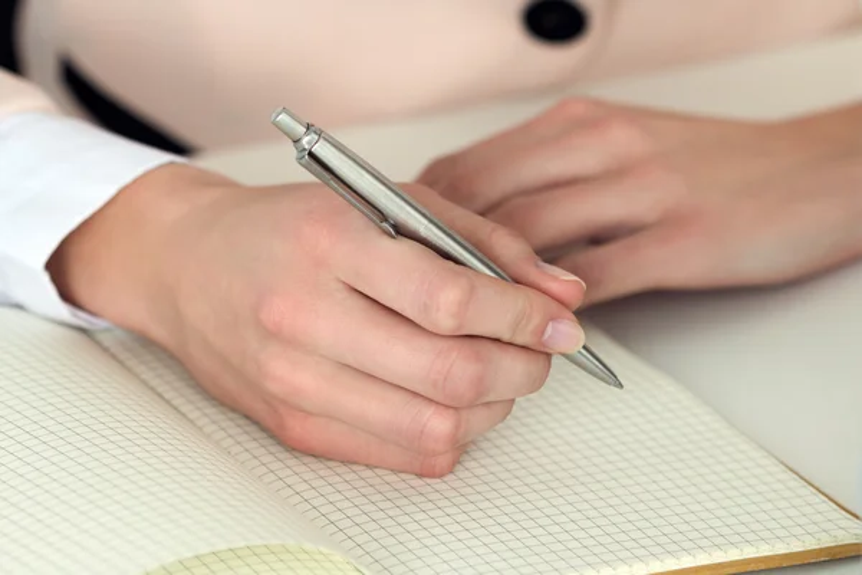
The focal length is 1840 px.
* **approx. length of the silver pen at (398, 212):** 12cm
* **width of the silver pen at (398, 212) in scene:** 1cm
* **the pen clip at (348, 194) measured length:** 4cm
